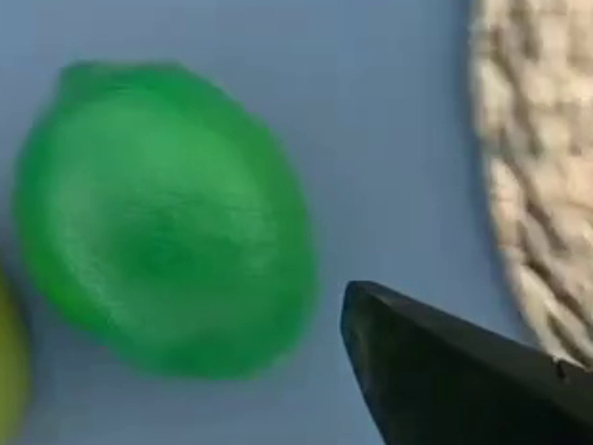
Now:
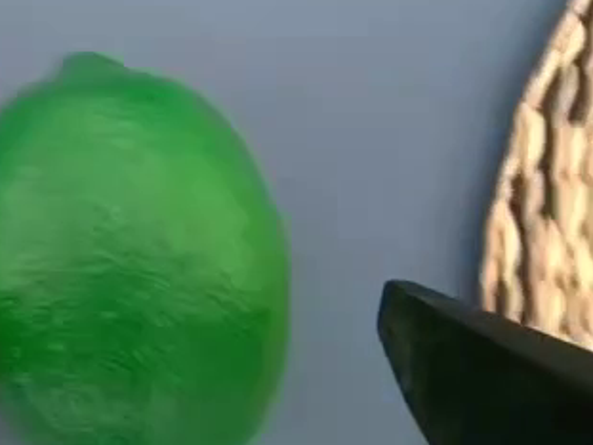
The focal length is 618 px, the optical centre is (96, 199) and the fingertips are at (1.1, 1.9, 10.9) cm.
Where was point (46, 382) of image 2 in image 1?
[133, 323]
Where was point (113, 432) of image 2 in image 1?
[186, 338]
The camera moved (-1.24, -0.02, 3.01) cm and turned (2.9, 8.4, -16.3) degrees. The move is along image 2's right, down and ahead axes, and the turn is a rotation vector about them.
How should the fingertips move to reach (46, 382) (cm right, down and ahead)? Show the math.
Match in image 1: (133, 323)
Lens distortion: small
Without the rotation = (133, 323) rotated by (-2.9, -8.4, 16.3) degrees = (2, 349)
Parallax in x = 2 − 46 = -44 px
Pixels from centre = 2 − 96 = -94 px
Depth = (focal length × move right − pixels from centre × move ahead) ÷ parallax = (618 × (-1.24) − (-94) × 3.01) ÷ (-44) = (-766.32 − (-282.94)) ÷ (-44) = -483.38 ÷ (-44) = 11.0 cm
Right of the camera = (x − centre x) × depth ÷ focal length = (46 − 96) × 11.0 ÷ 618 = -0.9 cm
Down from the camera = (y − centre y) × depth ÷ focal length = (382 − 199) × 11.0 ÷ 618 = 3.3 cm
From the fingertips = (right, down, depth) − fingertips = (-0.9, 3.3, 11.0) − (1.1, 1.9, 10.9) = (-2.0, 1.4, 0.1) cm
Between the fingers? maybe
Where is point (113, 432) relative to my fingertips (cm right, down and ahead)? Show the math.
Match in image 1: (186, 338)
Lens distortion: small
Without the rotation = (186, 338) rotated by (-2.9, -8.4, 16.3) degrees = (49, 377)
Parallax in x = 49 − 113 = -64 px
Pixels from centre = 49 − 96 = -47 px
Depth = (focal length × move right − pixels from centre × move ahead) ÷ parallax = (618 × (-1.24) − (-47) × 3.01) ÷ (-64) = (-766.32 − (-141.47)) ÷ (-64) = -624.85 ÷ (-64) = 9.8 cm
Right of the camera = (x − centre x) × depth ÷ focal length = (113 − 96) × 9.8 ÷ 618 = 0.3 cm
Down from the camera = (y − centre y) × depth ÷ focal length = (432 − 199) × 9.8 ÷ 618 = 3.7 cm
From the fingertips = (right, down, depth) − fingertips = (0.3, 3.7, 9.8) − (1.1, 1.9, 10.9) = (-0.8, 1.8, -1.1) cm
Between the fingers? maybe
